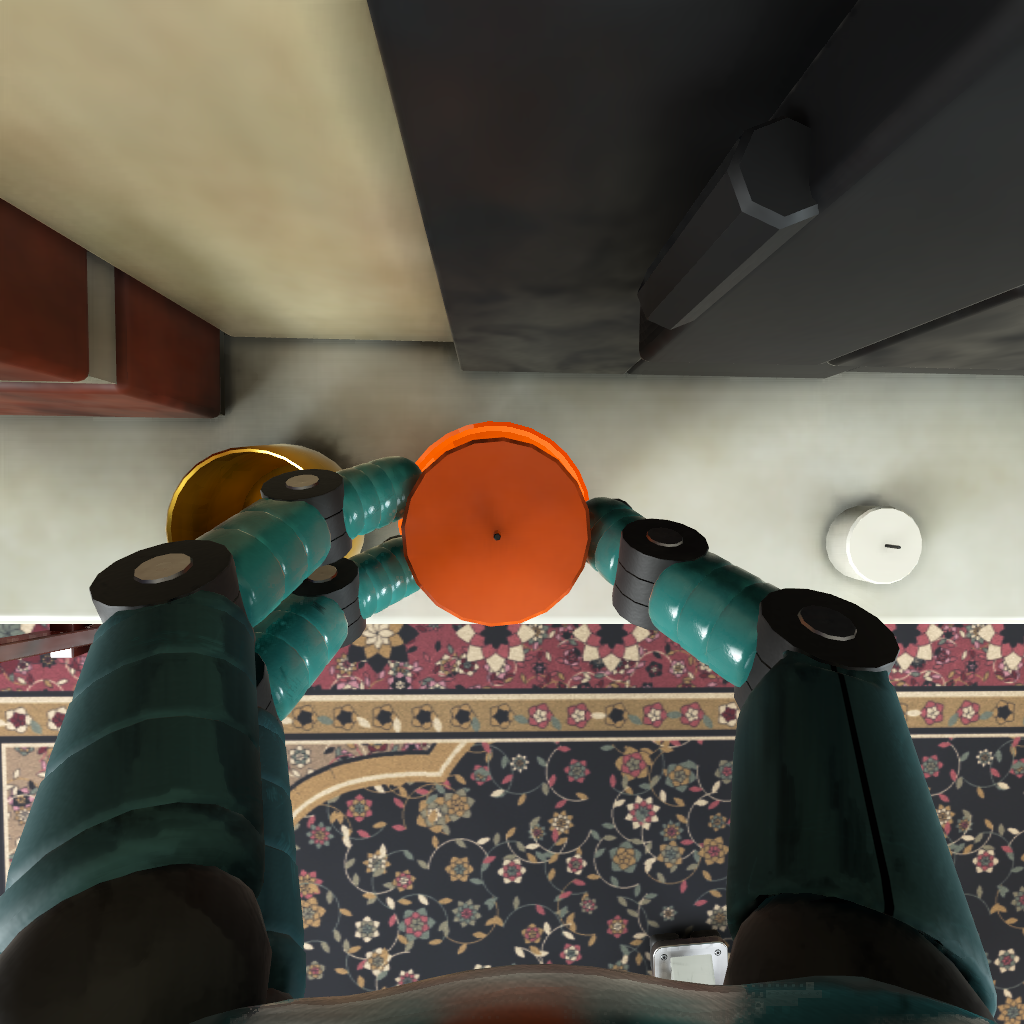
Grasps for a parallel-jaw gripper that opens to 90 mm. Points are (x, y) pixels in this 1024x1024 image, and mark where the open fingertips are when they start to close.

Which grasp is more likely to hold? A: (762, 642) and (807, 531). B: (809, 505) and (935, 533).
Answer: B

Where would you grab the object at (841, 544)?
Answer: [[857, 601], [876, 484]]

